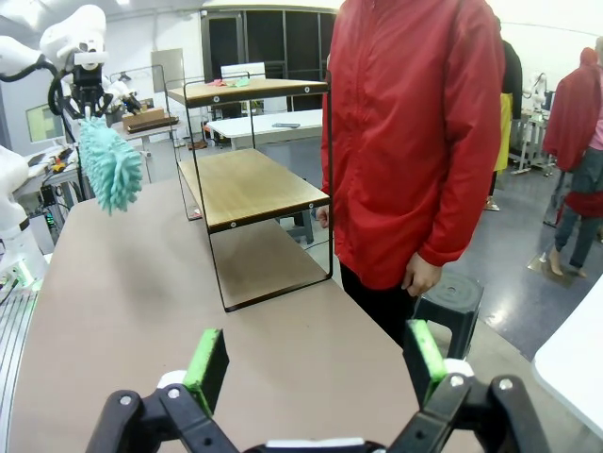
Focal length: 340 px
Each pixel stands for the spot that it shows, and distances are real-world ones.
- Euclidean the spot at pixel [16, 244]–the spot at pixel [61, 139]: 238.5cm
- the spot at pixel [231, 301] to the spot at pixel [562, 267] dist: 224.6cm
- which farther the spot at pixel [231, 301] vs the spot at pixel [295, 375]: The spot at pixel [231, 301]
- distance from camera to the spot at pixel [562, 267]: 179.6cm
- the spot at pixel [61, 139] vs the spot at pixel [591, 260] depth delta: 67.3cm
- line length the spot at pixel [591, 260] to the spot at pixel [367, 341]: 243.6cm
